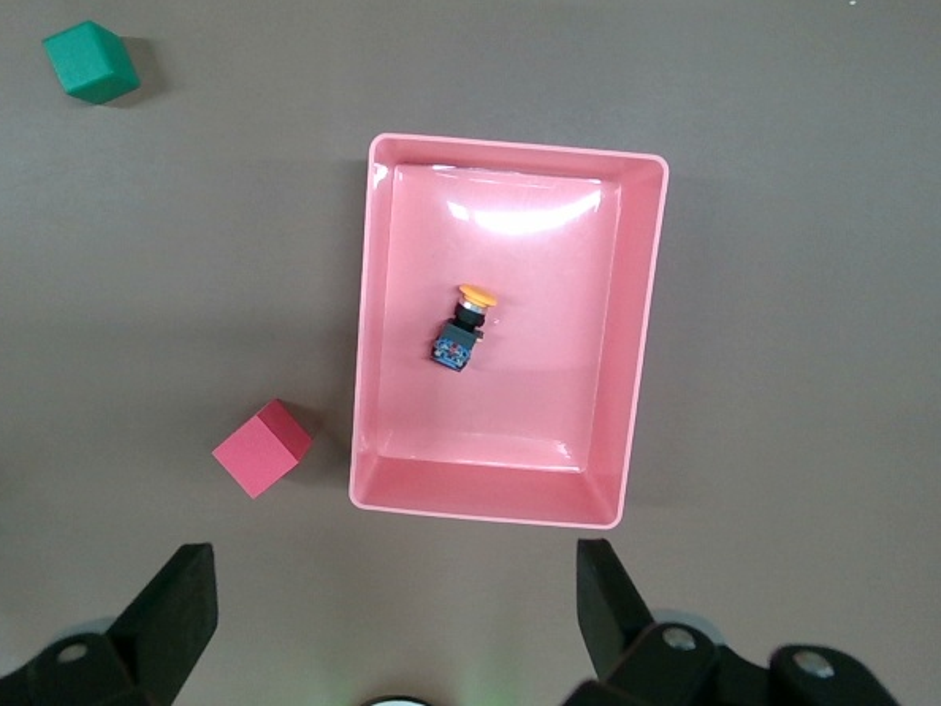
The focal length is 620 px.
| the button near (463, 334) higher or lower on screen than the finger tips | Higher |
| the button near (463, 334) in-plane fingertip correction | Right 4 centimetres, up 1 centimetre |
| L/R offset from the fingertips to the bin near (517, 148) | Right 8 centimetres |
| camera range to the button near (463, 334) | 58 centimetres |
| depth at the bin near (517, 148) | 48 centimetres |
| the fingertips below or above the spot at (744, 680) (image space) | Above |
